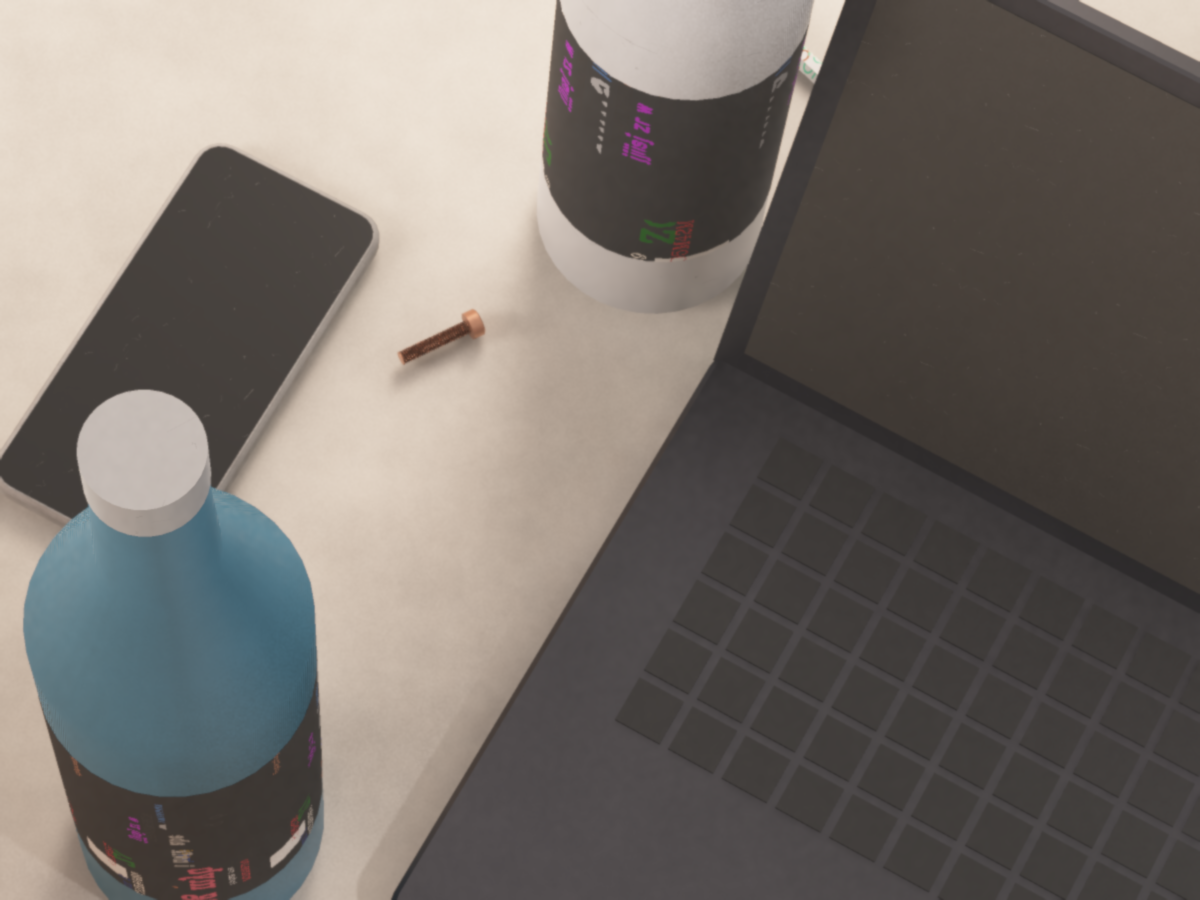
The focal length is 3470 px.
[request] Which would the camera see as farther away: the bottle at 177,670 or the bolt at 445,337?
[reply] the bolt
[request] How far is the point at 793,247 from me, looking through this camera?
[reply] approximately 1084 millimeters
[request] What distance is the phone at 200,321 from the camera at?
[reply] approximately 1133 millimeters
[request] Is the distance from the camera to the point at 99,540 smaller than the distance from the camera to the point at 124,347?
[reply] yes
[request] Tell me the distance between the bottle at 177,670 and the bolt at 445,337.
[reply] approximately 289 millimeters
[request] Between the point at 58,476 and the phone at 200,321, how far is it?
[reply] approximately 70 millimeters
